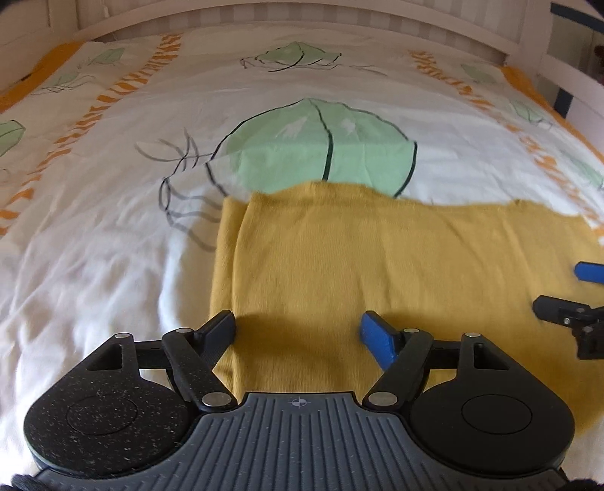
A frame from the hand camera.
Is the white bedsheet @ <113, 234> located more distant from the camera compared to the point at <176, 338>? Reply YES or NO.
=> YES
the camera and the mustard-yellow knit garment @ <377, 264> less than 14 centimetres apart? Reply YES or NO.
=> NO
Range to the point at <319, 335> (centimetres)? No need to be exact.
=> Maybe 15 centimetres.
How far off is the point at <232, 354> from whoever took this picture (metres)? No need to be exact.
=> The point at <232, 354> sits about 0.14 metres away.
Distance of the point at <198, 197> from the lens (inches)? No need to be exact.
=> 9 inches from the camera.
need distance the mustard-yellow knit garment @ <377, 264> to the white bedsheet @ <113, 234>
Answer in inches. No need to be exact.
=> Just about 8 inches.
